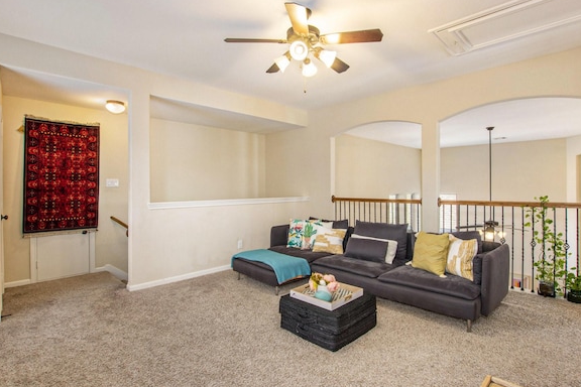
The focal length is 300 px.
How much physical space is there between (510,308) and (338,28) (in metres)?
3.44

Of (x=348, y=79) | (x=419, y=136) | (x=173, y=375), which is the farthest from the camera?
(x=419, y=136)

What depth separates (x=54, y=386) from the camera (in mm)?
2150

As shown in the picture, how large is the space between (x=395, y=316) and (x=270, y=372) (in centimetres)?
150

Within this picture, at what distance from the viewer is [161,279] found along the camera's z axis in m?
4.32

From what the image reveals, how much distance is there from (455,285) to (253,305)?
210cm

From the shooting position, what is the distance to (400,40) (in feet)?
10.3

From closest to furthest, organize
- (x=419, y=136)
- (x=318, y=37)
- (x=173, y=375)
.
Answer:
(x=173, y=375) < (x=318, y=37) < (x=419, y=136)

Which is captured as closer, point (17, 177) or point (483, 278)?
point (483, 278)

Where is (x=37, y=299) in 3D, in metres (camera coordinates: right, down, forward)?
(-3.01, 1.27, 3.79)

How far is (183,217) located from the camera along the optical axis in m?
4.54

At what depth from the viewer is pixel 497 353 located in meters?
2.39

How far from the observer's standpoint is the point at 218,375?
7.30 ft

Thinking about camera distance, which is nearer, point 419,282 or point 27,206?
point 419,282

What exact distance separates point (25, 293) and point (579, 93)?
23.1ft

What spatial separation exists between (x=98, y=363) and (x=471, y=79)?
16.6 ft

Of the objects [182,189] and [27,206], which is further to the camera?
[182,189]

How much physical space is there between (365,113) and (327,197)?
5.50 feet

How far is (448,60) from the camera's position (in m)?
3.59

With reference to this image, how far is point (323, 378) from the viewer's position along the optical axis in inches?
84.6

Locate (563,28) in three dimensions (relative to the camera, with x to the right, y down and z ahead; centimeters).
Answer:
(267, -161, 284)

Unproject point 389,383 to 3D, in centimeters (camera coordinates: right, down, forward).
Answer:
(68, 129, 207)

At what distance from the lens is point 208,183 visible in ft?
20.6
